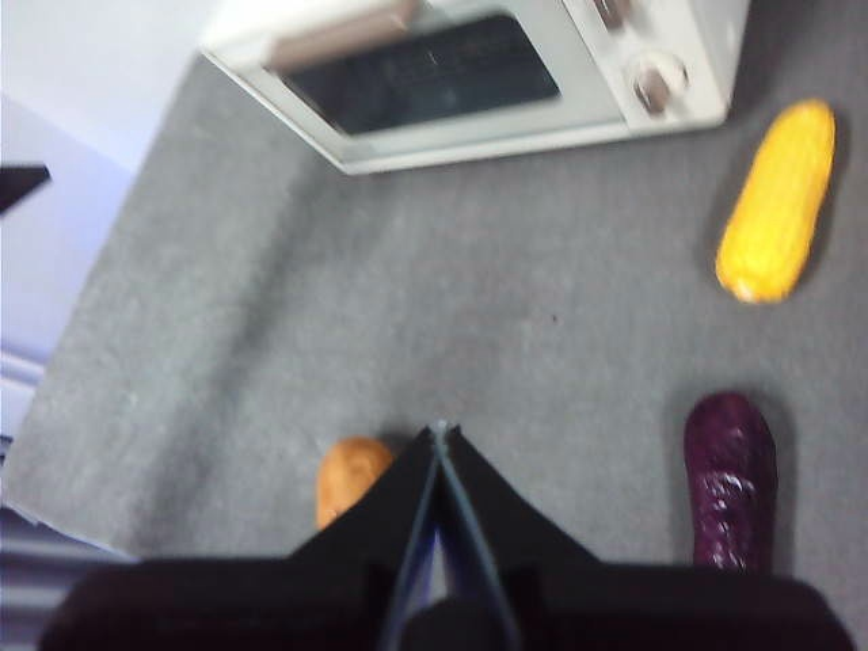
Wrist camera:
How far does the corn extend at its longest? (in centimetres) 13.2
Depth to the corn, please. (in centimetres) 34.0
